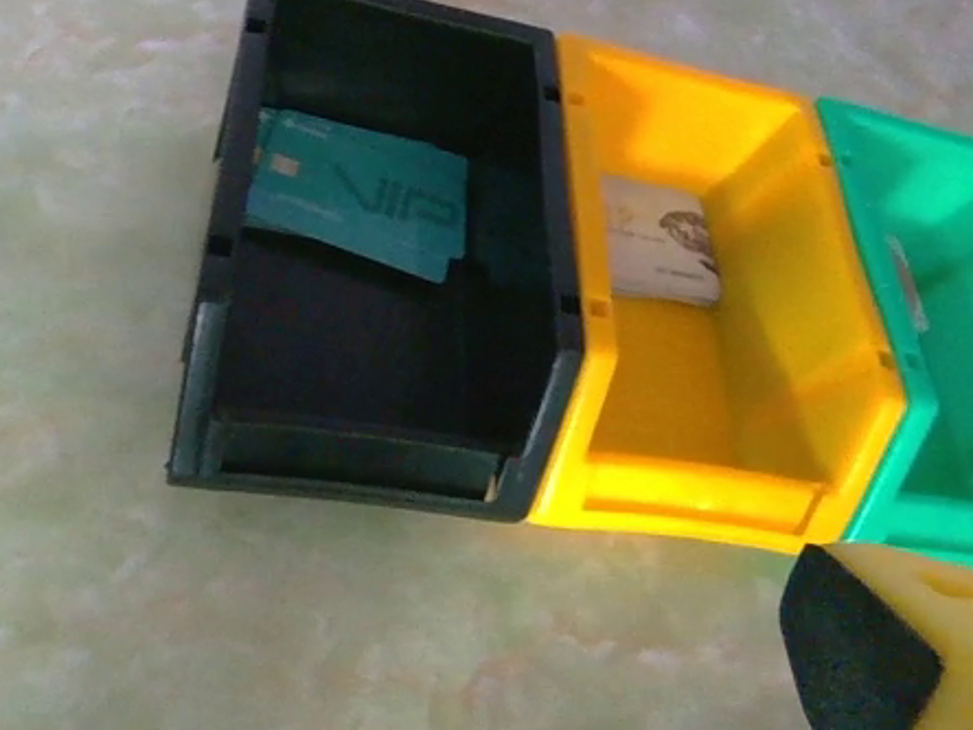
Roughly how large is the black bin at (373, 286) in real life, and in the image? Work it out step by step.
Physical span: about 18.2 cm
Edge pixels: (358, 499), (436, 5)
Apparent span = sqrt((436 - 358)^2 + (499 - 5)^2) = 500 px
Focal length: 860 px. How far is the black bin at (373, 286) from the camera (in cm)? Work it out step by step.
Distance = focal length * physical span / apparent span = 860 * 18.2 / 500 = 31.3 cm
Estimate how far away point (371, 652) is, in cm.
28.3
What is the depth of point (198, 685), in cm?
26.4
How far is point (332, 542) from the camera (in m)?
0.297
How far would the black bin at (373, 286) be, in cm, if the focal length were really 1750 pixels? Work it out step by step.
Distance = focal length * physical span / apparent span = 1750 * 18.2 / 500 = 63.7 cm
